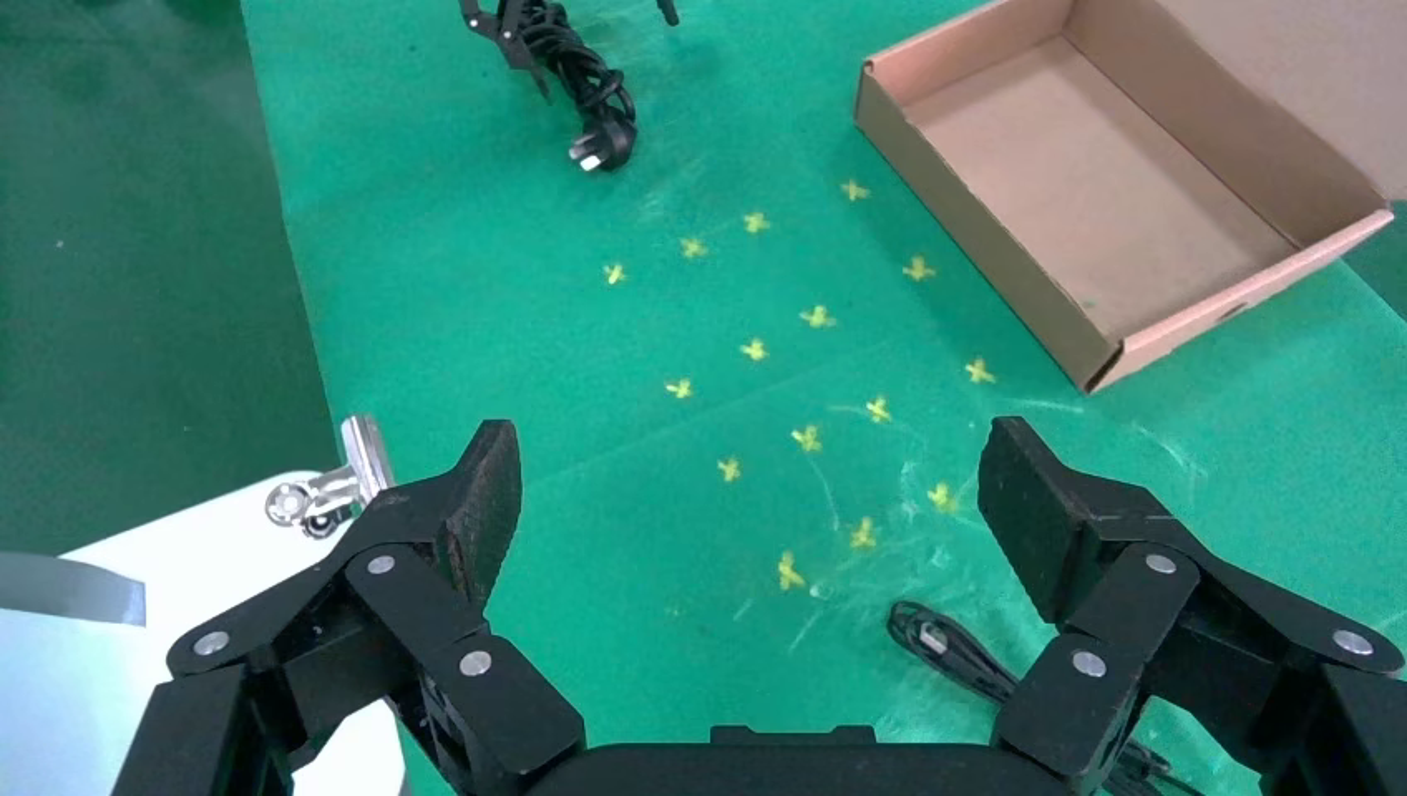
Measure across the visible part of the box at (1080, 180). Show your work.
Actual size ≈ 19.6 cm
Edge pixels: (979, 266), (1223, 62)
Apparent size = √((1223 − 979)² + (266 − 62)²) = 318 px
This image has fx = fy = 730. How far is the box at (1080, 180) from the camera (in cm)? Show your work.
Distance = focal length × actual size ÷ apparent size = 730 × 19.6 ÷ 318 = 45.0 cm
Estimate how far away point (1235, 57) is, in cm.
42.7
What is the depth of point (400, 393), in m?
0.42
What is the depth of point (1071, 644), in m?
0.08
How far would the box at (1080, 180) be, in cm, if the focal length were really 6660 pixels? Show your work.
Distance = focal length × actual size ÷ apparent size = 6660 × 19.6 ÷ 318 = 410.5 cm
